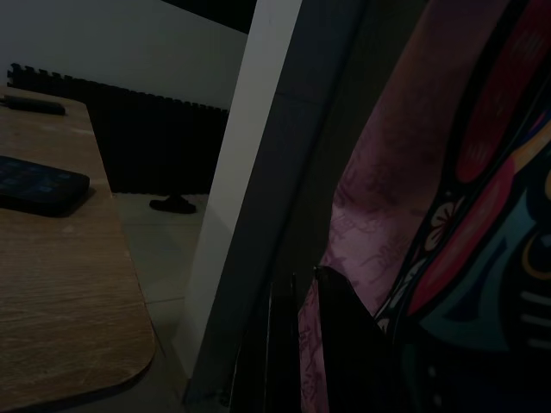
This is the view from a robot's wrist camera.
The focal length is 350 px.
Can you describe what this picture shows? A dimly lit room with a wooden tabletop on the left, a pale upright post in the middle, colorful patterned cloth on the right, and dark gripper fingers at the bottom.
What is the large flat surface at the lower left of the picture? A wooden tabletop
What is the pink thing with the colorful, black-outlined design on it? It is a piece of patterned fabric.
Estimate depth: the spot located at (447, 172). 18.5cm
